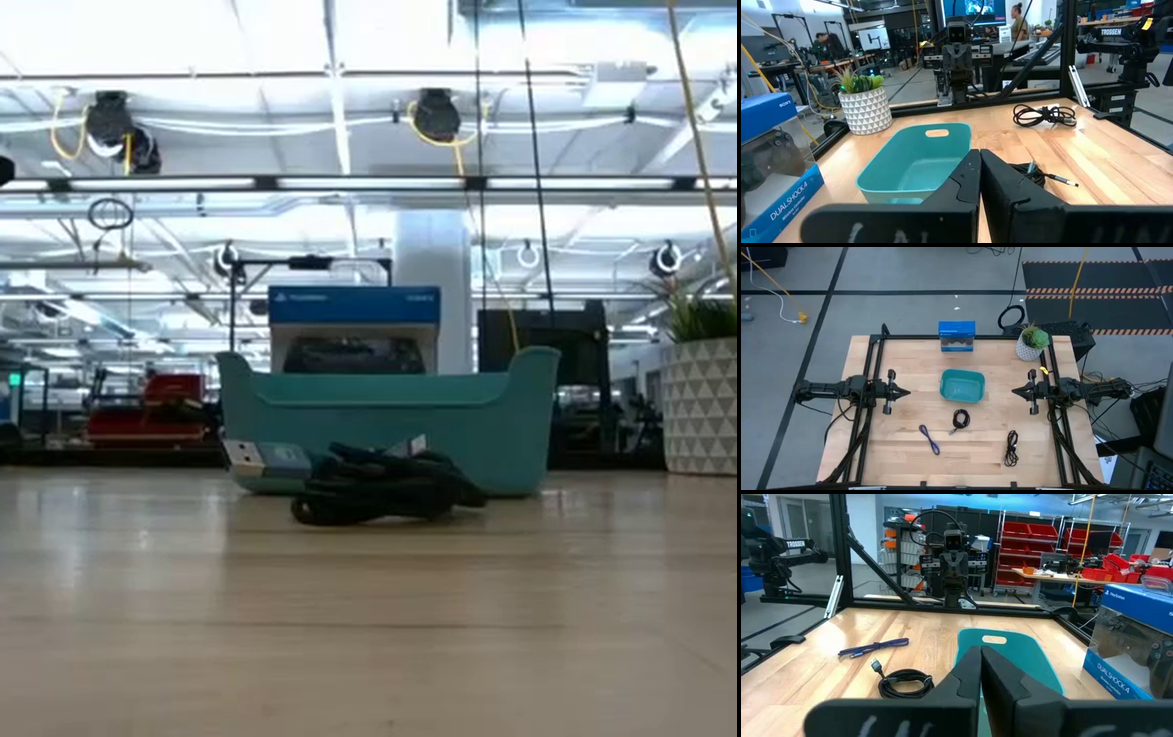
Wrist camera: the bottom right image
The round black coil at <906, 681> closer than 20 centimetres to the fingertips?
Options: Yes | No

No

